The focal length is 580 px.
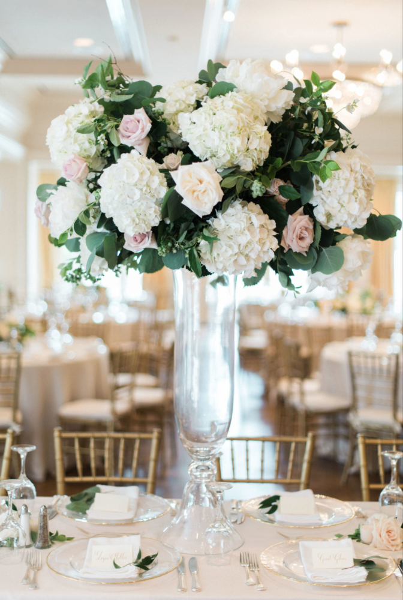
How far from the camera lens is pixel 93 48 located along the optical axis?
7305 millimetres

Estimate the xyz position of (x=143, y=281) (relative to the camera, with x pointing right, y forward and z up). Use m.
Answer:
(-1.42, 14.35, 0.45)

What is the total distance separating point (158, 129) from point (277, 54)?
6566mm

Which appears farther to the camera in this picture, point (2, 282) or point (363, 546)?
point (2, 282)

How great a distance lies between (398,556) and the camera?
155 centimetres

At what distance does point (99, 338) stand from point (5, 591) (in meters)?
5.58

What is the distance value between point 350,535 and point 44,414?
10.6 feet

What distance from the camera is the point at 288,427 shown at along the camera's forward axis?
18.1 feet

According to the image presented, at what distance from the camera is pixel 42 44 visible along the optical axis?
7.25m

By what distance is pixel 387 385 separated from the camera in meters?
4.47

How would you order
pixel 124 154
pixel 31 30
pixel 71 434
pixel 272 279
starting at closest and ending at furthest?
pixel 124 154
pixel 71 434
pixel 31 30
pixel 272 279

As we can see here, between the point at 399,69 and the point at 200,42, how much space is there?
234 cm

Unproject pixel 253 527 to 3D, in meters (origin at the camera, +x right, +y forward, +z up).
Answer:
(0.15, 1.72, -0.67)

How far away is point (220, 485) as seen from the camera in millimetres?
1523

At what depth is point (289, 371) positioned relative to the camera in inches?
189

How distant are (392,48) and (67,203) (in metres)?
6.99

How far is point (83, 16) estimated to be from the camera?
629 cm

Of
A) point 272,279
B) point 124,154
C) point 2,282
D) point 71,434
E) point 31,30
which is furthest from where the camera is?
point 272,279

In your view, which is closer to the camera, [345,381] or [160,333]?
[345,381]

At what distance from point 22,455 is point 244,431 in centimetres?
417

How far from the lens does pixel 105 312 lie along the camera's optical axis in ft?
28.1

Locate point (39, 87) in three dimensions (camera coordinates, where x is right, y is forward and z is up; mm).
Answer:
(-2599, 9406, 3409)

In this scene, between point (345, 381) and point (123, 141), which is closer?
point (123, 141)
